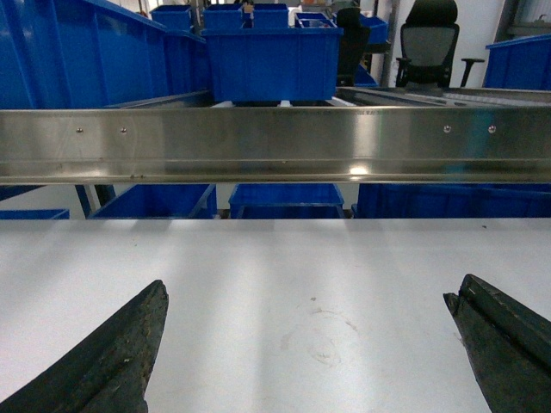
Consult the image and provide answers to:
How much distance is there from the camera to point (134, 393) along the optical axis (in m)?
0.082

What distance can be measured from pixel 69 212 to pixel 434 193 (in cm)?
138.0

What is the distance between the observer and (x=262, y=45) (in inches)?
33.59

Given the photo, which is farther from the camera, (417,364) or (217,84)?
(217,84)

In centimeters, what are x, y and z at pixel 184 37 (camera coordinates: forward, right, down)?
(87.9, -24.9, -45.1)

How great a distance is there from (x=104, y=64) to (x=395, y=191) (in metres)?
0.627

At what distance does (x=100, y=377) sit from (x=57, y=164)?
487 mm

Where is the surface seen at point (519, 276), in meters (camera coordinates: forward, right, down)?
(0.433, 0.294, 0.077)

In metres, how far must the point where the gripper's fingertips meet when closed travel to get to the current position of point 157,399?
0.263

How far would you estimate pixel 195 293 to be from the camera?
1.337 feet

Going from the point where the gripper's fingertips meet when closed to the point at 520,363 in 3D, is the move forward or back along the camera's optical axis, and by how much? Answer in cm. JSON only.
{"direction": "back", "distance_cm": 2.1}

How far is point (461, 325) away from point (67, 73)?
1.782ft

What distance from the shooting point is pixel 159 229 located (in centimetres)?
52.7

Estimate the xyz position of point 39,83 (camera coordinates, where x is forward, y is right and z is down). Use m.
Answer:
(0.442, -0.310, -0.167)

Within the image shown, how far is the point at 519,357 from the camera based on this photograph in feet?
0.260

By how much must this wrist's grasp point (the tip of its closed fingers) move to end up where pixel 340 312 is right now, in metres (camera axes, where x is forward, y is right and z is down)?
(0.280, 0.053, 0.084)

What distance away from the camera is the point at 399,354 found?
0.333 metres

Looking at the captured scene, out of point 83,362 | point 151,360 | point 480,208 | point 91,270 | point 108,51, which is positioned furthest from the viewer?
point 480,208

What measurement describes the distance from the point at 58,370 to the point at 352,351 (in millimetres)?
308

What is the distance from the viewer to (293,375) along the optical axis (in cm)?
31.4

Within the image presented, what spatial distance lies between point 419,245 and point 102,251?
43.9cm

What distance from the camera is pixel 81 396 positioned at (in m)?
0.064

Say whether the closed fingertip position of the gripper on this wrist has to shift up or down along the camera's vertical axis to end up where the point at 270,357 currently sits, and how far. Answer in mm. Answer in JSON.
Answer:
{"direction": "down", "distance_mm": 113}

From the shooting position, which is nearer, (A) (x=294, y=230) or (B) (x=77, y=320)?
(B) (x=77, y=320)

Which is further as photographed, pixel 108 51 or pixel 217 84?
pixel 217 84

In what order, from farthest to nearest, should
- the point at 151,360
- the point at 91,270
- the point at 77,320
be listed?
1. the point at 91,270
2. the point at 77,320
3. the point at 151,360

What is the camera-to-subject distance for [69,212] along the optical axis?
4.694ft
